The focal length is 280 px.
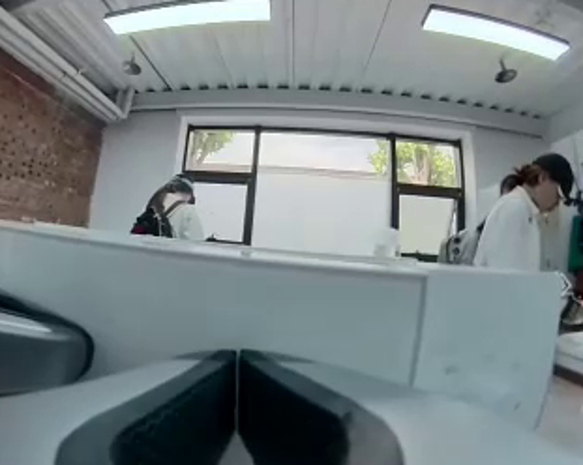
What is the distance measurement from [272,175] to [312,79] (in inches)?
46.56

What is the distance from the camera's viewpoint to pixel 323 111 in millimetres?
3164

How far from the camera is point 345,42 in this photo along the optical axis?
2.224 metres

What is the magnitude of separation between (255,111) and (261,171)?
73.5 centimetres

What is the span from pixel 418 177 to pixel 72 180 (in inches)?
164.70

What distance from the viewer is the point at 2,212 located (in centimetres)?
175.5

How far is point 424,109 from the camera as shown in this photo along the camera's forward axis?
305.4 cm

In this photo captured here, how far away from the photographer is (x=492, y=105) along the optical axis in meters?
3.020

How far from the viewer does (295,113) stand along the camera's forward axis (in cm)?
318.1

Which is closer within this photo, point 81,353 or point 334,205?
point 81,353

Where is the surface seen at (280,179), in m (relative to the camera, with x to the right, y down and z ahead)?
(-0.126, -0.638, 3.346)

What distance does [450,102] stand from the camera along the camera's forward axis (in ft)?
10.056

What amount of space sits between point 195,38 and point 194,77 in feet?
2.298

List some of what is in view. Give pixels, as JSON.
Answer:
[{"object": "box", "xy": [199, 289]}]

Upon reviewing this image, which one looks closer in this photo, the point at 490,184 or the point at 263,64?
the point at 263,64

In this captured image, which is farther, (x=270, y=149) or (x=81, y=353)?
(x=270, y=149)

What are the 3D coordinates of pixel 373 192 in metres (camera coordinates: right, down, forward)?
(0.982, -0.467, 3.341)

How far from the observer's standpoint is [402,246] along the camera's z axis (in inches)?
130.42
